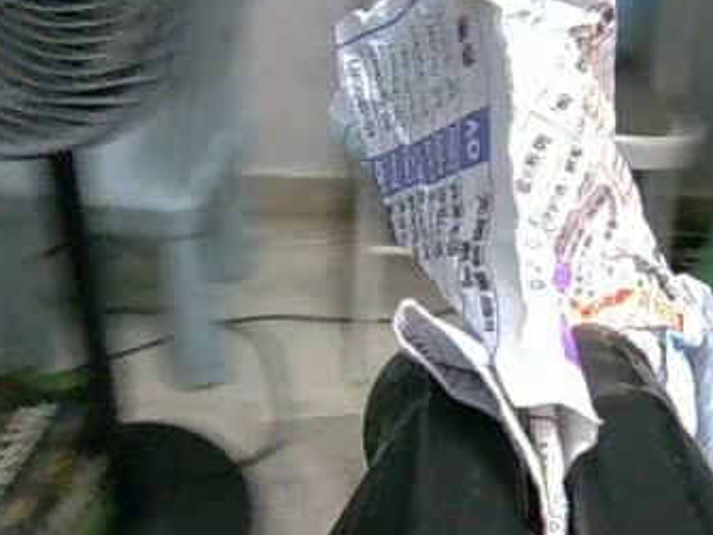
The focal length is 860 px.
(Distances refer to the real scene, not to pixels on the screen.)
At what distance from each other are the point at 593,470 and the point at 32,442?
35.82 inches

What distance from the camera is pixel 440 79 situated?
0.084 m

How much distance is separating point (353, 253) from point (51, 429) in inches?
24.11

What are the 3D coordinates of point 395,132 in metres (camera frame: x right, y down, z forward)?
(0.004, -0.014, 0.091)

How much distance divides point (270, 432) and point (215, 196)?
0.312 m

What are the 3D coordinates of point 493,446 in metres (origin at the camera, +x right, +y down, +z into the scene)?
(0.010, 0.014, 0.064)

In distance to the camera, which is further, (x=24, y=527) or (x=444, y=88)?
(x=24, y=527)

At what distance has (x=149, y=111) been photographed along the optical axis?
58.2 cm

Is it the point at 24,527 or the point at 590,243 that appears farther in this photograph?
the point at 24,527

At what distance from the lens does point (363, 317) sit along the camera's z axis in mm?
1175

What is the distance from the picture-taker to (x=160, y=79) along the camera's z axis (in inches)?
22.42

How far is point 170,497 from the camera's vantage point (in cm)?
99.9

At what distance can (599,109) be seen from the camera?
10.1 centimetres

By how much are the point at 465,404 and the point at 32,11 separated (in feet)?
1.784

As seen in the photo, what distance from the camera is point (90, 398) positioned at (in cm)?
87.6

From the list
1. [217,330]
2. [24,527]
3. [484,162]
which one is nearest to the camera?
[484,162]

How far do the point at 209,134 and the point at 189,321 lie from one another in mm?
237

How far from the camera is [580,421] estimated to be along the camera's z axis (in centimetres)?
6.4

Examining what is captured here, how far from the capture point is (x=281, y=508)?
3.309ft

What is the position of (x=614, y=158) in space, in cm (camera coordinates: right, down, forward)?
(3.1, -1.3, 10.0)

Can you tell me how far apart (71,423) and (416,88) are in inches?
35.05

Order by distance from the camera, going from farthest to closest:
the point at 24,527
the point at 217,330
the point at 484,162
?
the point at 217,330 > the point at 24,527 > the point at 484,162
